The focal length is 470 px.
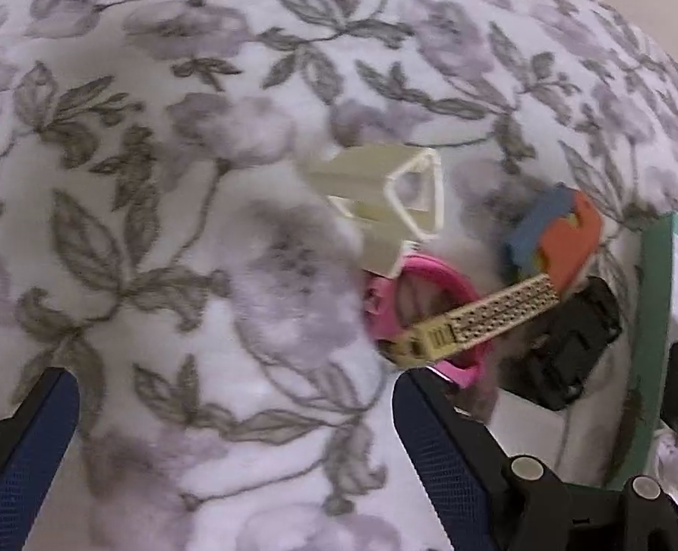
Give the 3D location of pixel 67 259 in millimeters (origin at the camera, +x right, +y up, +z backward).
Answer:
(-119, 6, -181)

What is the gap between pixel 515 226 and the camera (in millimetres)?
241

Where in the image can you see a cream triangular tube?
(395, 199)

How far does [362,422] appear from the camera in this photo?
7.65 inches

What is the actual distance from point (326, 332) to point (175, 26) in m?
0.192

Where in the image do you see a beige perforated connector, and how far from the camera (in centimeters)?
[477, 325], 17.8 centimeters

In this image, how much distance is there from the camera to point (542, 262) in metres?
0.219

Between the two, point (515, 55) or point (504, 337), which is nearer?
point (504, 337)

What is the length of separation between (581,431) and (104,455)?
0.768ft

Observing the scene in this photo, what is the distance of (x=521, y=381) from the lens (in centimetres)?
20.8

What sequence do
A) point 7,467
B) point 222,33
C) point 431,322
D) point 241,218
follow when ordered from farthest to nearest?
point 222,33 > point 241,218 > point 431,322 > point 7,467

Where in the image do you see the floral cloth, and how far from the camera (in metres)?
(158, 199), 0.200 metres

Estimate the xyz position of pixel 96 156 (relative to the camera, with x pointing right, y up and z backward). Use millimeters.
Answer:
(-116, 58, -198)

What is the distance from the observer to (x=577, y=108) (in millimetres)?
286

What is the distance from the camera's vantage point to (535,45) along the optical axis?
0.965 feet

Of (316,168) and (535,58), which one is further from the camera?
(535,58)

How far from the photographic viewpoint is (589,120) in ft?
0.936

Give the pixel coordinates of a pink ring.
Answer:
(439, 290)

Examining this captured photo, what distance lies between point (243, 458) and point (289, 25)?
0.234m

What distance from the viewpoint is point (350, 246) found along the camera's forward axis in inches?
8.47

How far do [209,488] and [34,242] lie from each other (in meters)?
0.135
